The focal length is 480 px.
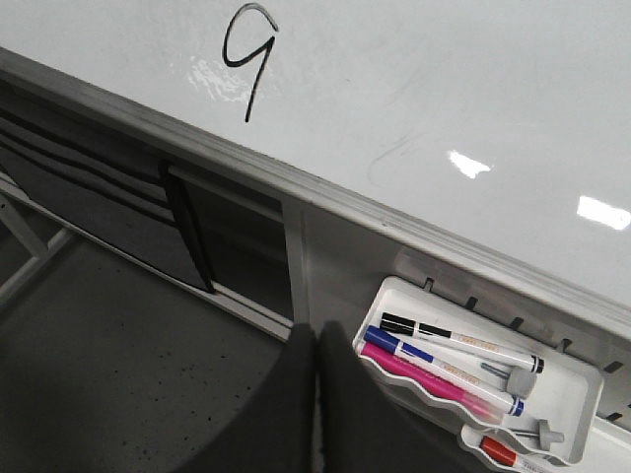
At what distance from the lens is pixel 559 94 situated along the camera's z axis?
277 millimetres

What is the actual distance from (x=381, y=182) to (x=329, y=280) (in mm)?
222

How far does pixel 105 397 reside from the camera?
1084 millimetres

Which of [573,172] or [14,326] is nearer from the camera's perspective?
[573,172]

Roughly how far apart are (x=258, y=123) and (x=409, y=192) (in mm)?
121

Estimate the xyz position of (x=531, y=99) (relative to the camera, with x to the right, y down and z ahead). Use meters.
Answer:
(0.124, -0.074, 0.283)

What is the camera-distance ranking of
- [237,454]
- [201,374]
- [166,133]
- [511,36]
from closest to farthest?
[237,454] → [511,36] → [166,133] → [201,374]

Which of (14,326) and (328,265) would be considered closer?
(328,265)

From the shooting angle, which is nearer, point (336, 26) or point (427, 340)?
point (336, 26)

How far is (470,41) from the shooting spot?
28.9cm

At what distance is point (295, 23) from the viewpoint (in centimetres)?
32.8

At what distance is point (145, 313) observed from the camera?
120.0 centimetres

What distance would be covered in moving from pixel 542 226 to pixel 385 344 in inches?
7.53

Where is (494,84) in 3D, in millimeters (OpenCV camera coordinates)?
(104, -84, 289)

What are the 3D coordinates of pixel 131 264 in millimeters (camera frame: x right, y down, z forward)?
(-495, 101, 1278)

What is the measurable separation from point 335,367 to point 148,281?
1.245m

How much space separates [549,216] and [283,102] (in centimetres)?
19.0

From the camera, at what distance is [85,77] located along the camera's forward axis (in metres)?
0.404

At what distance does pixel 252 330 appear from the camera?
117.2 cm

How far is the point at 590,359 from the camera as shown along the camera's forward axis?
40.5 centimetres

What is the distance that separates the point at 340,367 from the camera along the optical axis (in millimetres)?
93

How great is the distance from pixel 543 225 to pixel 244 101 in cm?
22.0

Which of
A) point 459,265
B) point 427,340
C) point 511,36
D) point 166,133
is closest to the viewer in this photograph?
point 511,36
